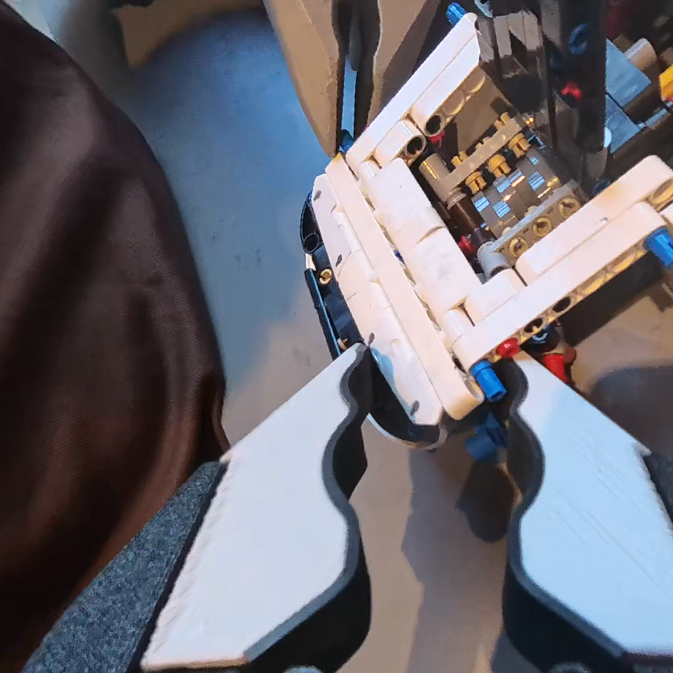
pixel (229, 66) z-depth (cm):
32.0
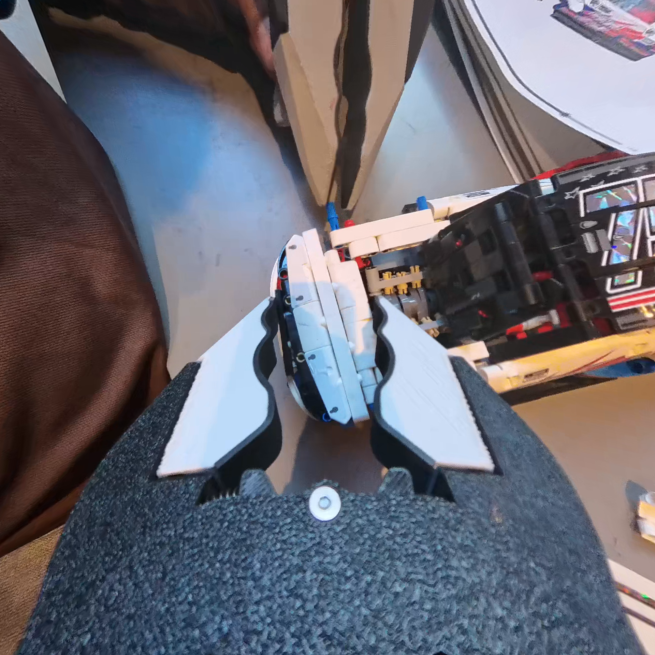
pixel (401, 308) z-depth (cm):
15.4
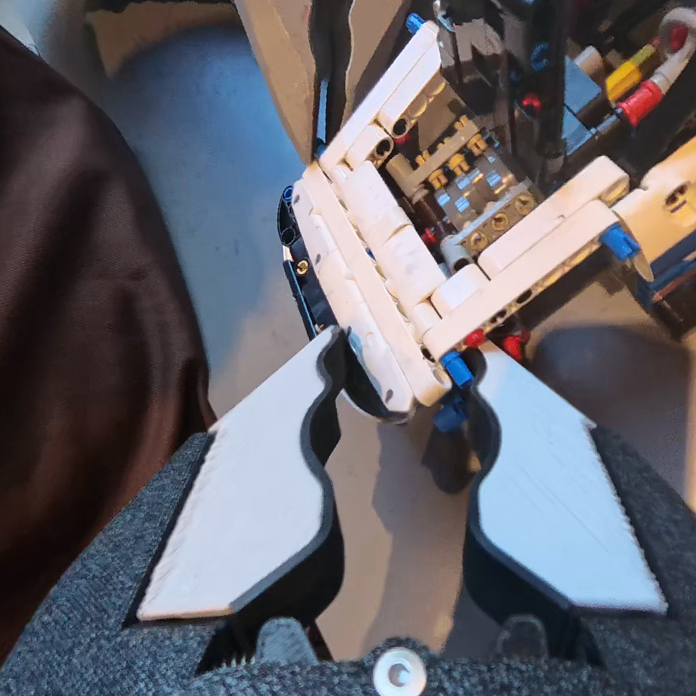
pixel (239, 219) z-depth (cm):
25.7
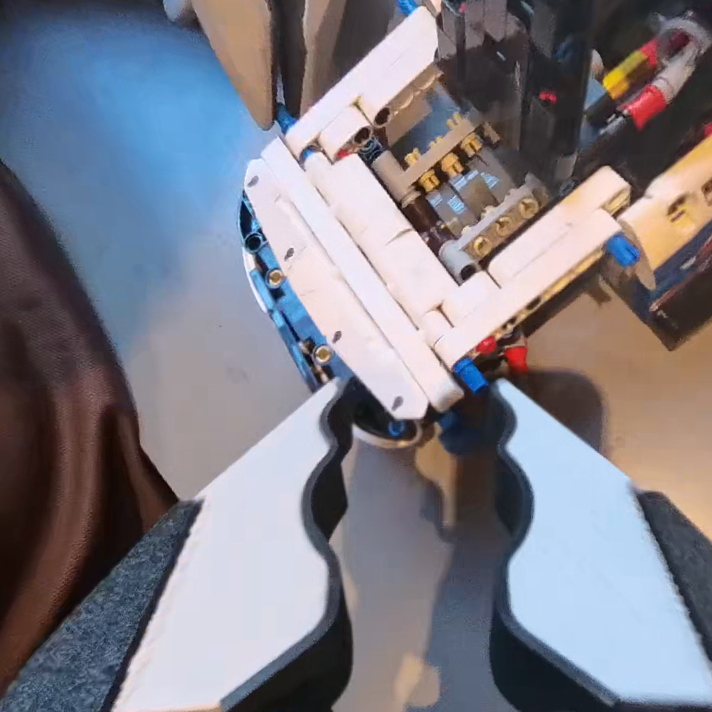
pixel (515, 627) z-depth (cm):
6.5
